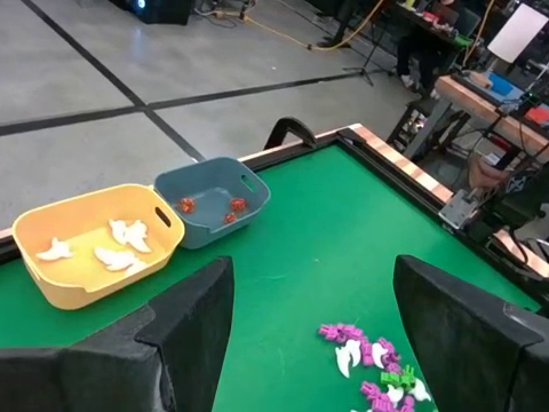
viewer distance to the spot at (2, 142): 1.41 metres
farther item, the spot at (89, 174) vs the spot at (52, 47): The spot at (52, 47)
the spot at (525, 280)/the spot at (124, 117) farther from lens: The spot at (124, 117)
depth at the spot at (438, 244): 0.72 metres
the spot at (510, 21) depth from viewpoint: 1.73 metres
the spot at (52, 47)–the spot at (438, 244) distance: 2.24 metres
